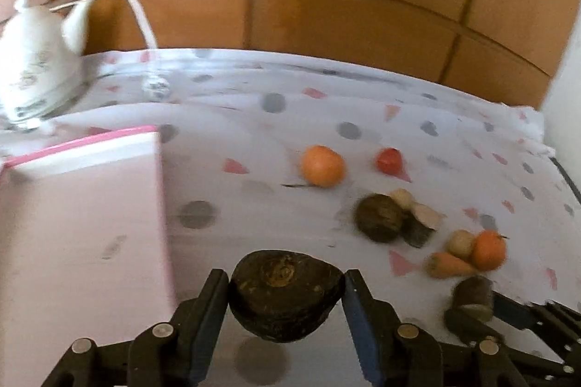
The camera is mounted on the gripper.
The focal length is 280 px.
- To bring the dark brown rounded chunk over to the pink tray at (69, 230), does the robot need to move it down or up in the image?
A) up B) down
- A
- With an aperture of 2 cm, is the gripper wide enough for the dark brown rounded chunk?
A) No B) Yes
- A
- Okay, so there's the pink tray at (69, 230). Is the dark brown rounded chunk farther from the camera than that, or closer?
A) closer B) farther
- A
